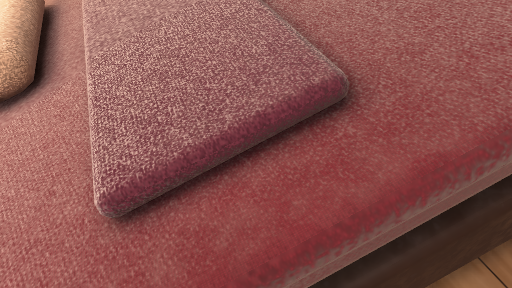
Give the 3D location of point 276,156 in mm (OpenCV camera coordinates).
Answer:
(29, 17, 481)

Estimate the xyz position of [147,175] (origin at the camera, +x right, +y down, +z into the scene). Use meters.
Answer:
(-0.146, 0.042, 0.463)

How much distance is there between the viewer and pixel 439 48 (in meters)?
0.522

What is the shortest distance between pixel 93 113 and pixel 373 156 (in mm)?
466

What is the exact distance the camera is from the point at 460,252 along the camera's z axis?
30.61 inches

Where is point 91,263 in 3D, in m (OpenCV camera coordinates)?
(-0.218, 0.158, 0.457)

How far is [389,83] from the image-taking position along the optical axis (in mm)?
506

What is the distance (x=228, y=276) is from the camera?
39.4 cm

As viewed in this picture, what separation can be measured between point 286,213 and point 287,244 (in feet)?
0.125

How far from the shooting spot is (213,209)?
0.455 metres

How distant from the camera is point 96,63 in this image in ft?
2.345

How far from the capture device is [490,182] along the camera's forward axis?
659mm

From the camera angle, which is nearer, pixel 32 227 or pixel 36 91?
pixel 32 227

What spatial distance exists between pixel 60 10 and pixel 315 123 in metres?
1.078

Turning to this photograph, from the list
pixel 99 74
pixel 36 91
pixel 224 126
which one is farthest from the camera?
pixel 36 91

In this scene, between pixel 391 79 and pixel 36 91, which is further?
pixel 36 91

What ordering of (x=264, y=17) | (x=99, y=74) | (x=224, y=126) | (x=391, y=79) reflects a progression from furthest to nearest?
(x=99, y=74), (x=264, y=17), (x=391, y=79), (x=224, y=126)

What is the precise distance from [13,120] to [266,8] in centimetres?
60.7

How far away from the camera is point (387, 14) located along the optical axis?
614mm

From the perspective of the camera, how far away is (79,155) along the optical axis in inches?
24.21

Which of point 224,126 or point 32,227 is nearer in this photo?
point 224,126

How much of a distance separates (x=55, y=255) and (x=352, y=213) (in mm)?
409

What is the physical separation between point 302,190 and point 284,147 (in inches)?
3.07
